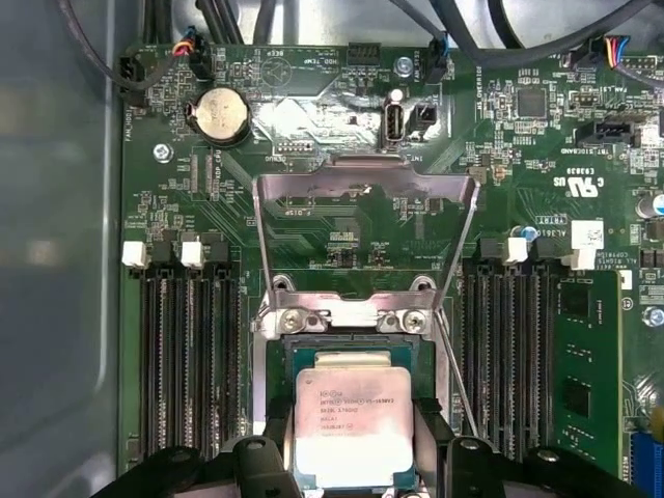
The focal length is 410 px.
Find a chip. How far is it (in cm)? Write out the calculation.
Location: (531, 99)
Opposite edges: (531, 88), (531, 117)
Size in pixels = 117 − 88 = 29 px
Physical size ≈ 1.2 cm
Distance from the camera = focal length × physical size ÷ size in pixels = 410 × 1.2 ÷ 29 = 17.0 cm
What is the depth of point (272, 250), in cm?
16.0
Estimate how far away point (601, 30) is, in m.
0.153
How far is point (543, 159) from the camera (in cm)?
16.3
